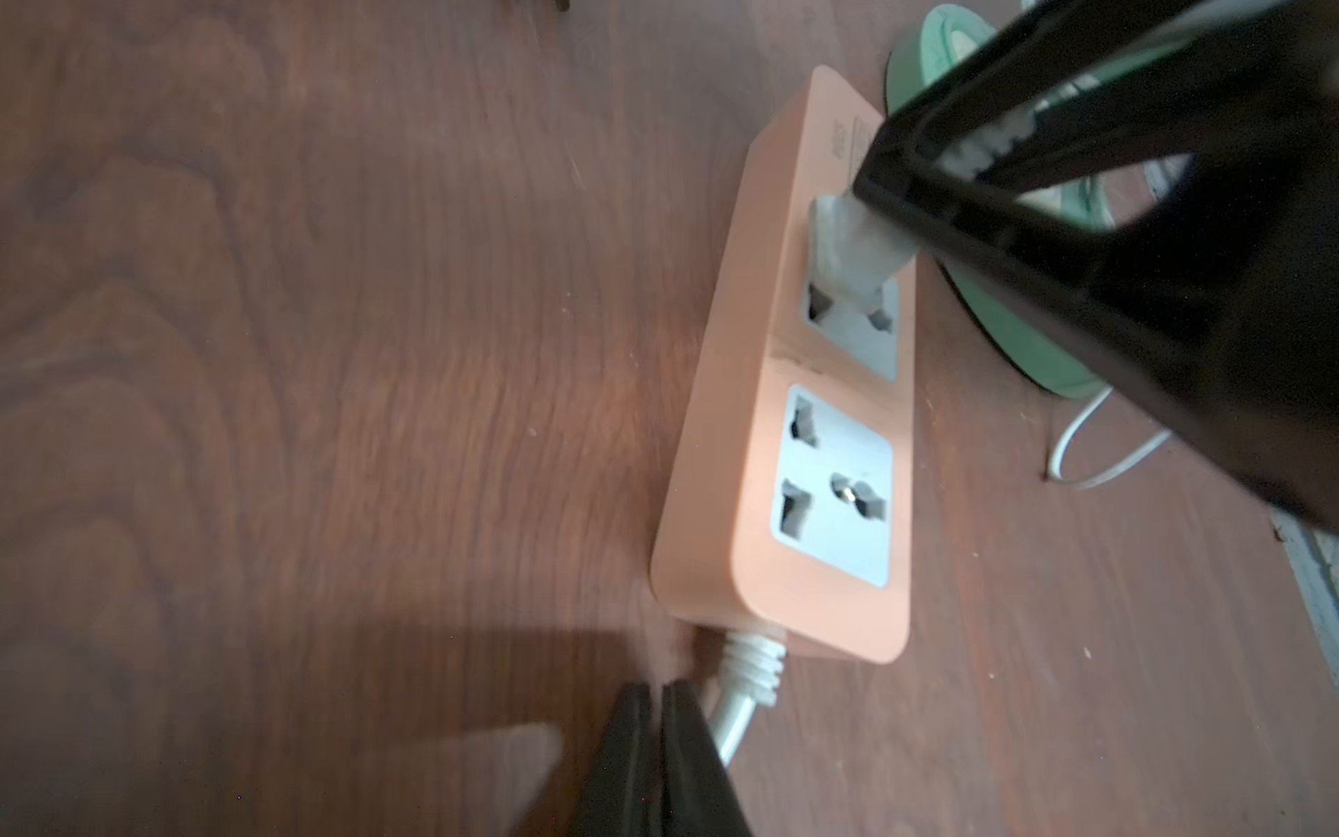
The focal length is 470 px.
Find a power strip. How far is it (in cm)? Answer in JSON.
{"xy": [783, 538], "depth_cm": 8.6}
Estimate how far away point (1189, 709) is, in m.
0.235
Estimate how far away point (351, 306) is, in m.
0.087
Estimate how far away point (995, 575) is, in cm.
17.5
